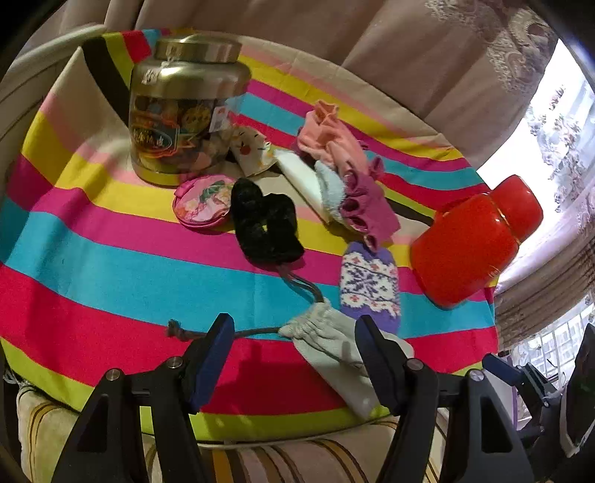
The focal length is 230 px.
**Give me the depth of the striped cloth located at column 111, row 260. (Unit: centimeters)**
about 16.2 cm

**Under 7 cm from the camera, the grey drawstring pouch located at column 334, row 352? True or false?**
false

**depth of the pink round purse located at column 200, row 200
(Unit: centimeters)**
about 21.3 cm

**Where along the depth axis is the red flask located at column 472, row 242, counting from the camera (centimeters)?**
about 23.4 cm

